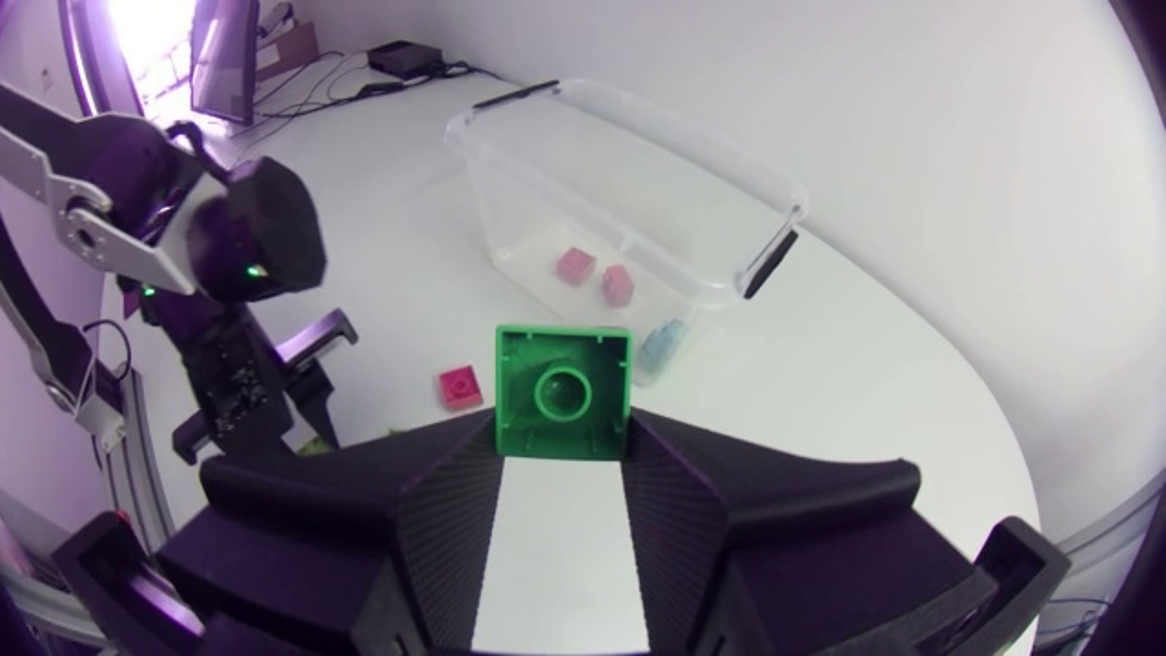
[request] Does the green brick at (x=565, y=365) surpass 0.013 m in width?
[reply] Yes.
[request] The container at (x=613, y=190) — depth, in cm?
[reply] That's 46.5 cm.
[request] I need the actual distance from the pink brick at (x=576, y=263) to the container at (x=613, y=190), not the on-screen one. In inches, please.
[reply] Around 7.0 in, point to point.
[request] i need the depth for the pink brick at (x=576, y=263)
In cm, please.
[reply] Depth: 32.4 cm.
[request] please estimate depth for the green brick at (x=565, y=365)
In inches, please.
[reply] 3.8 in from the camera.
